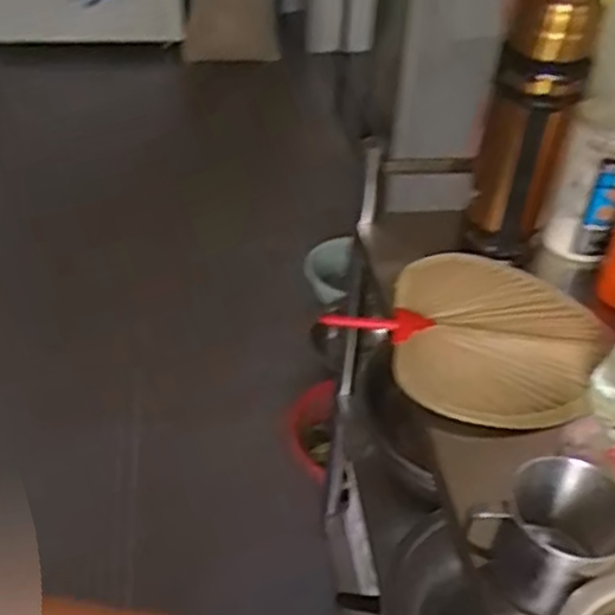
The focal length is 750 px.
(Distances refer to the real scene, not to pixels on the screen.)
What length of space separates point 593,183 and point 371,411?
531mm

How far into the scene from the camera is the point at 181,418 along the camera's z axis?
7.242ft

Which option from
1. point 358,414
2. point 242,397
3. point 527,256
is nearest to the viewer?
point 527,256

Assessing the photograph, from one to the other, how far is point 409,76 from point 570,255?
1.64m

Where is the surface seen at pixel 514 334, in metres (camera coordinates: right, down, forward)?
(0.256, 0.034, 0.925)

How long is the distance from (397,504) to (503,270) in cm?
43.7

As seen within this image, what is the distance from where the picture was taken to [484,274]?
1015mm

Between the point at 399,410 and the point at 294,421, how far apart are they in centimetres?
54.5

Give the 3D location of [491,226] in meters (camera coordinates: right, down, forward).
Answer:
(0.251, -0.110, 1.031)

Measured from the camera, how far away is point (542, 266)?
1.10 m

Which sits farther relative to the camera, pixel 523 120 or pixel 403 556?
pixel 403 556

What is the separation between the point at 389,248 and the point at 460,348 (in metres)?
0.33

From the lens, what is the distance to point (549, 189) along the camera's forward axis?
1038 millimetres

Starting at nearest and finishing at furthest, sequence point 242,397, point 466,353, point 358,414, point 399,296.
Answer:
point 466,353, point 399,296, point 358,414, point 242,397

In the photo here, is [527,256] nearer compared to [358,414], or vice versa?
[527,256]

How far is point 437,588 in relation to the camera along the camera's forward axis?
1061 mm

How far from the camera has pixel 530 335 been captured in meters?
0.93

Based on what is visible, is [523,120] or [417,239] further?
[417,239]

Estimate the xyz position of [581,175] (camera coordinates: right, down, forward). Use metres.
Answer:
(0.365, -0.175, 1.010)

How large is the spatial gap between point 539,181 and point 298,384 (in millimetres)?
1213

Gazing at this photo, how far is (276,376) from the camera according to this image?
87.03 inches

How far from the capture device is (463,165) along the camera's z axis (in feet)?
3.65

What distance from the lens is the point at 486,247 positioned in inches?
41.44
